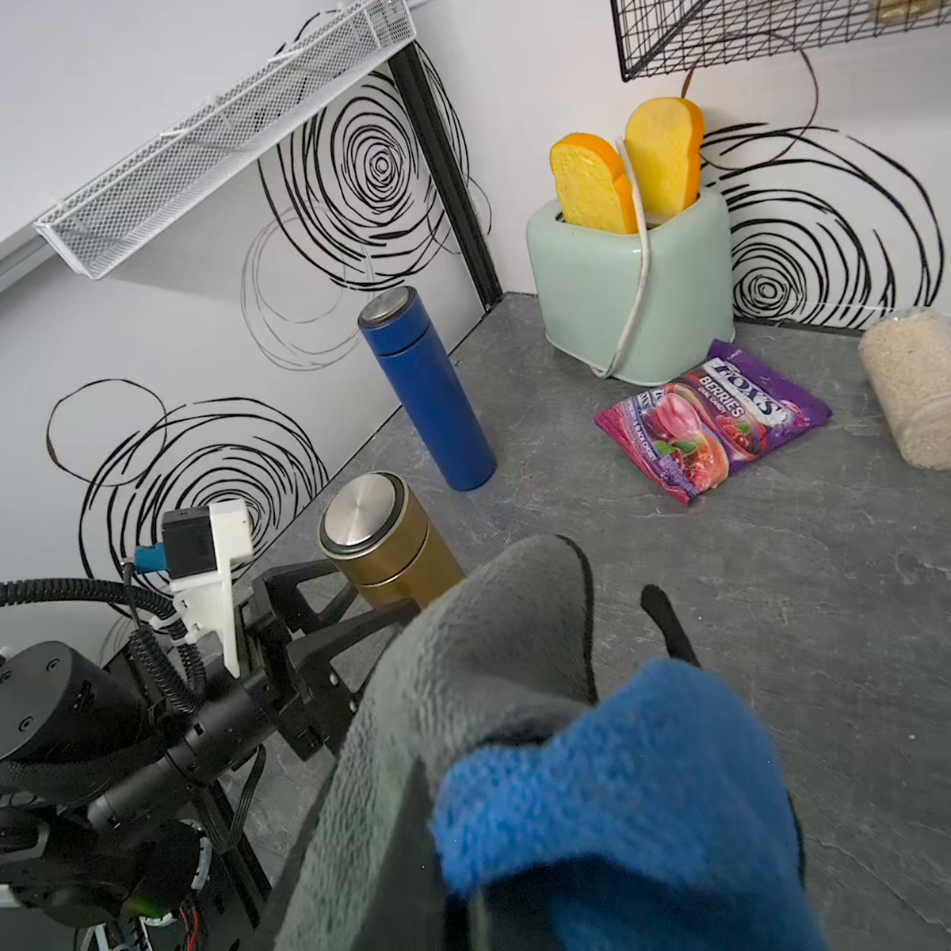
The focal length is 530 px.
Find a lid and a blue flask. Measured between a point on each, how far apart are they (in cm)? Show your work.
Lid: at (360, 517), depth ~ 34.0 cm
Blue flask: at (398, 328), depth ~ 48.1 cm
Difference across the image ~ 14.8 cm
Depth difference = 48.1 - 34.0 = 14.1 cm
Straight-line distance = sqrt(difference across the image**2 + depth difference**2) = sqrt(14.8**2 + 14.1**2) = 20.4 cm
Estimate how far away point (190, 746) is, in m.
0.300
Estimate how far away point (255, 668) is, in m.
0.307
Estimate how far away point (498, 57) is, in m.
0.637
